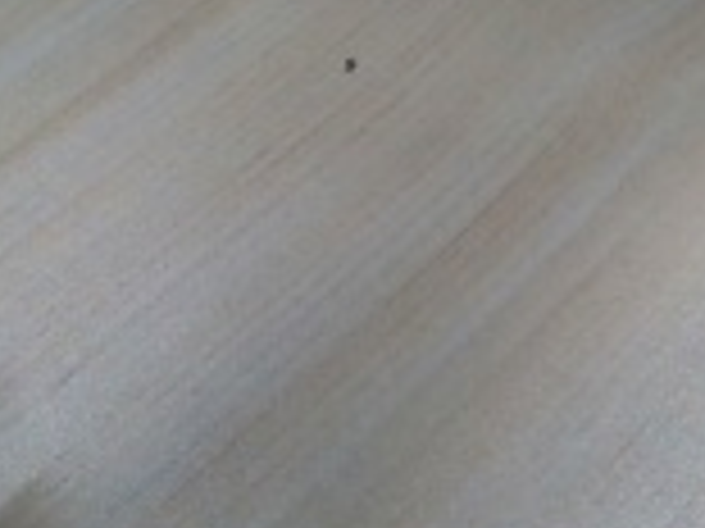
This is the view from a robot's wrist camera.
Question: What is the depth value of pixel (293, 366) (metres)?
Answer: 0.106

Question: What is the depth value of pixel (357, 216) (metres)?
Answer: 0.116

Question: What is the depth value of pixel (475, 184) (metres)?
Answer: 0.119

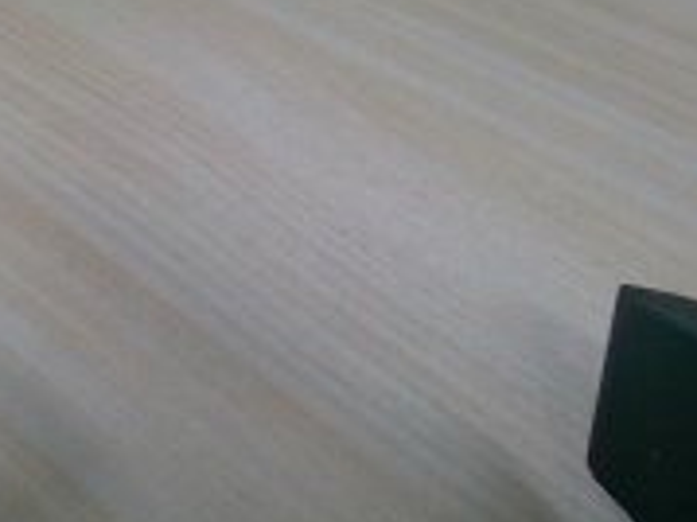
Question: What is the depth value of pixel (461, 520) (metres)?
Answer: 0.113

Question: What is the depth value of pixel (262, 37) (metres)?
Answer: 0.147

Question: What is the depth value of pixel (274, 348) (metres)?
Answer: 0.120

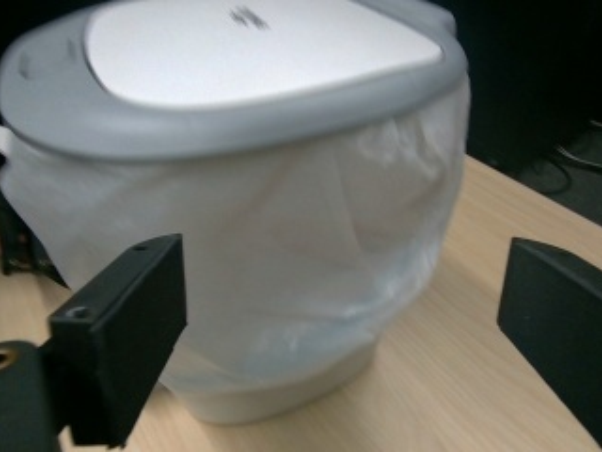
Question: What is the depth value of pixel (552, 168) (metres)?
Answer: 1.680

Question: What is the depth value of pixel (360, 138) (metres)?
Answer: 0.147

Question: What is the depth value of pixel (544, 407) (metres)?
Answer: 0.309

